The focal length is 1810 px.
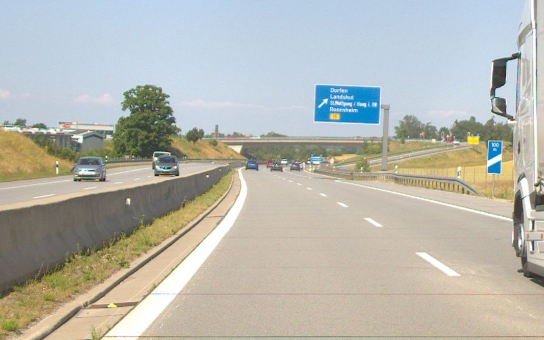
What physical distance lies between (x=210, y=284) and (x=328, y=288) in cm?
158

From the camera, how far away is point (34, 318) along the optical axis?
16.4 meters

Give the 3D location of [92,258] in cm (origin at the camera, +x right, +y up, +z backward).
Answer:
(-245, -120, -2471)

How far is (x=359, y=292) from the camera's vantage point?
20.4 meters

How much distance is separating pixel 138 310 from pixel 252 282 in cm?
377

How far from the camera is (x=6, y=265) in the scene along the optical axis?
19.0 meters

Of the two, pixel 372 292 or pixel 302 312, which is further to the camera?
pixel 372 292

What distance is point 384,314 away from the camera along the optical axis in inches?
691

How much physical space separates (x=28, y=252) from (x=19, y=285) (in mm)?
1530

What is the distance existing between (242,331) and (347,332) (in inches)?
36.4

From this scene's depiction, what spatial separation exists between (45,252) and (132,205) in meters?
11.9

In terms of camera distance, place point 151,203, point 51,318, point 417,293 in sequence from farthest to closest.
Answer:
point 151,203
point 417,293
point 51,318

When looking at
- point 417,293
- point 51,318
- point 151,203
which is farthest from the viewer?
point 151,203

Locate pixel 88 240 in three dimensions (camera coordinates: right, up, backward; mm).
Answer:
(-2619, -996, -25900)

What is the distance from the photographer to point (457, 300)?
1919 centimetres

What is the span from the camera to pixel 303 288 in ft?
68.9

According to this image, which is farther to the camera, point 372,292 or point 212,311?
point 372,292

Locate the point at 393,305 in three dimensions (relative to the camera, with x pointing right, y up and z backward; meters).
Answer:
(1.26, -1.40, -18.74)

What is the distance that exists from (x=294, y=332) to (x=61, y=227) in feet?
27.4

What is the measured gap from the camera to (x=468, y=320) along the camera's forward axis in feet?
55.6

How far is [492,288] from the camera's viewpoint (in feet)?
69.0

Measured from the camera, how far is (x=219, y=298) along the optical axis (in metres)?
19.7
